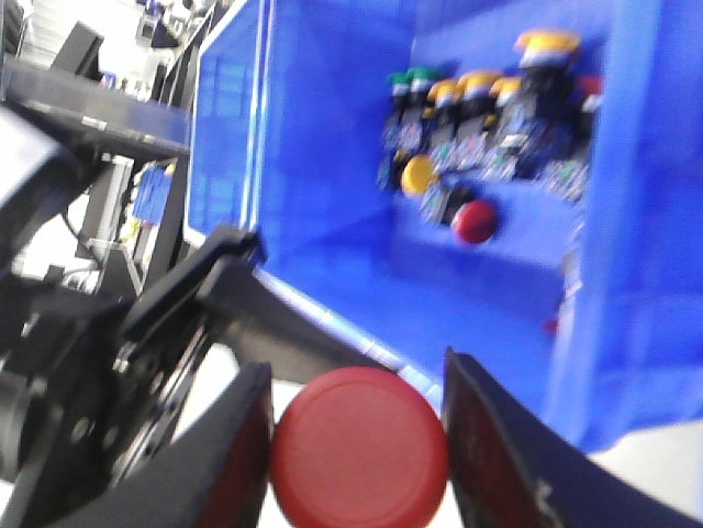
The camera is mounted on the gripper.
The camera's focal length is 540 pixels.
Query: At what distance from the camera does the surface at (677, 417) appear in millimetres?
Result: 208 millimeters
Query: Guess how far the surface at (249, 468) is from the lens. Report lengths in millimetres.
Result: 92 millimeters
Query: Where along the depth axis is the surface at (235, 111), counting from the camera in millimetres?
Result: 856 millimeters
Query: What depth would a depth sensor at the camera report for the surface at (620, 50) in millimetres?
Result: 174 millimeters
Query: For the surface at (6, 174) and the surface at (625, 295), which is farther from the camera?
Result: The surface at (625, 295)
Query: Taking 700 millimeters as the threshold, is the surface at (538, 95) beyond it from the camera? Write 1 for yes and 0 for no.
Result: 0
